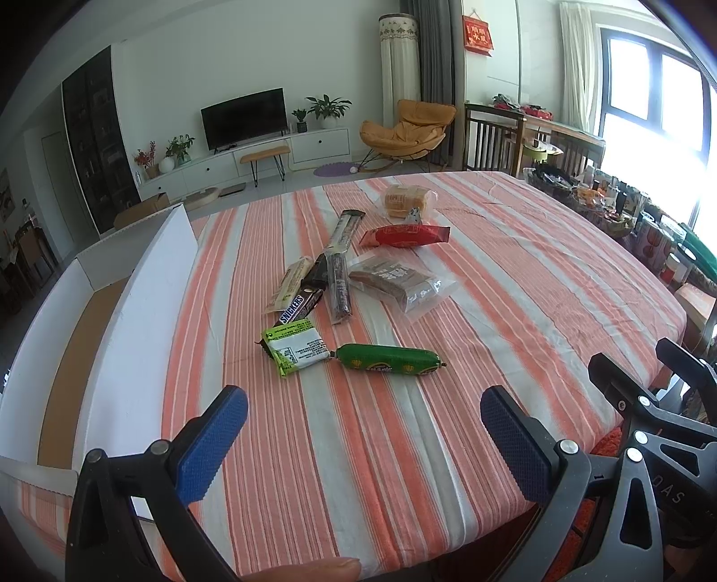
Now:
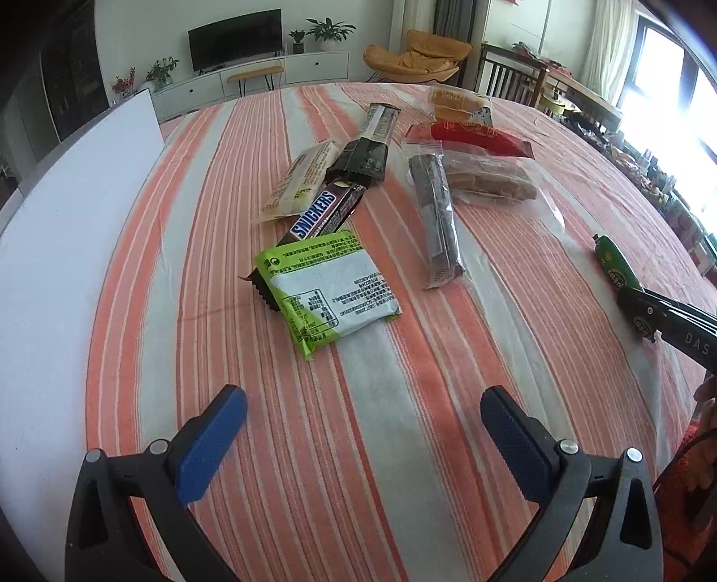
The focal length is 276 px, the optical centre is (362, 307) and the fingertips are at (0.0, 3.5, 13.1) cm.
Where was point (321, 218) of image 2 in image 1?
[294, 312]
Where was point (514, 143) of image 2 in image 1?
[434, 233]
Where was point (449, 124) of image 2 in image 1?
[387, 229]
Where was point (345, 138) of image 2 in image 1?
[320, 249]
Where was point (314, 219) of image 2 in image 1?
[291, 312]
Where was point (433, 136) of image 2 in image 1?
[377, 240]
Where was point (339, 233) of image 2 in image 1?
[302, 320]
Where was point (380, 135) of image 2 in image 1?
[341, 245]
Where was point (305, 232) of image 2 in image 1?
[286, 319]
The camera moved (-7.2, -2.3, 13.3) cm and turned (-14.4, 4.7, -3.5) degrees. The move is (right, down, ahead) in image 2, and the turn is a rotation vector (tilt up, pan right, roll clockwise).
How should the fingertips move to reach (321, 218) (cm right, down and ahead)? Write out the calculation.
Same point in image 1: (294, 312)
Lens distortion: small
Corrected for the turn = (294, 312) rotated by (14.4, -4.7, 3.5) degrees = (269, 235)
Disparity in x = 269 − 321 = -52 px
Pixels from centre = 269 − 362 = -93 px
Depth = (focal length × move right − pixels from centre × move ahead) / disparity = (276 × (-7.2) − (-93) × 13.3) / (-52) = (-1987.2 − (-1236.9)) / (-52) = -750.3 / (-52) = 14.4 cm
Right of the camera ≈ -2.2 cm
Down from the camera ≈ -4.8 cm
From the fingertips = (right, down, depth) − fingertips = (-2.2, -4.8, 14.4) − (0.0, 3.5, 13.1) = (-2.2, -8.3, 1.3) cm
If I closed now, would that point be between the fingertips? no
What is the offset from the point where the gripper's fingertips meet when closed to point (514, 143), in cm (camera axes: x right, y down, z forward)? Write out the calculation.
Same point in image 1: (434, 233)
Lens distortion: too large to triangulate
Depth by eye ≈ 20.7 cm
Right of the camera ≈ 15.1 cm
Down from the camera ≈ -16.2 cm
From the fingertips = (right, down, depth) − fingertips = (15.1, -16.2, 20.7) − (0.0, 3.5, 13.1) = (15.1, -19.7, 7.6) cm
If I closed now, would that point be between the fingertips? no
